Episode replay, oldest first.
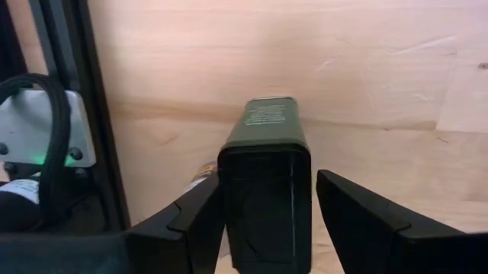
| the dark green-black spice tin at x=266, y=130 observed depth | 3.8 inches |
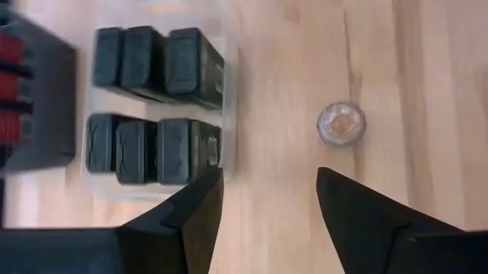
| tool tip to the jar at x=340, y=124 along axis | 4.6 inches |
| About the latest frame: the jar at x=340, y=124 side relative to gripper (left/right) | Right |
